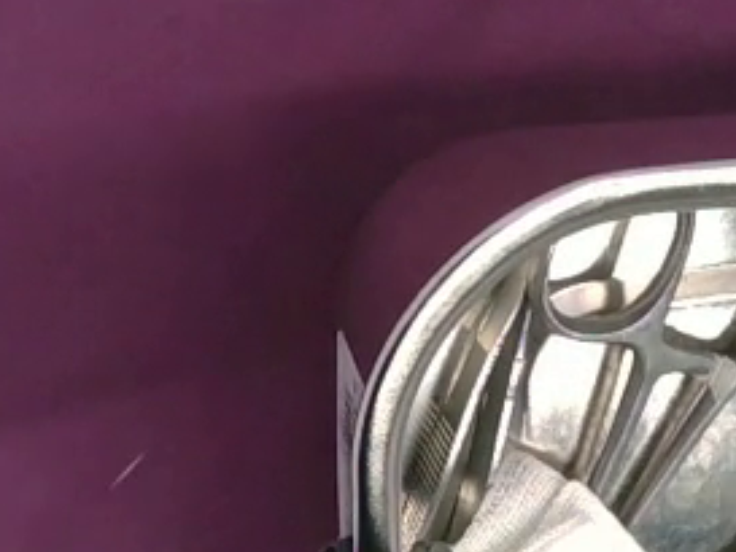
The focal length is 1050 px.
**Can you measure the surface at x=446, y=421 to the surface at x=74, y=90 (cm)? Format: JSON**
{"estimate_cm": 7.2}

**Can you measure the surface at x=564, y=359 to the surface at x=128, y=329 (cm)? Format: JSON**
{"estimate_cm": 7.1}

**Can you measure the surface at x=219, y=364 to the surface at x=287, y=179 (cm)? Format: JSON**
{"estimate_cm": 3.4}

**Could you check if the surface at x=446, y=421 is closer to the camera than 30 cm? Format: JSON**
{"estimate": true}

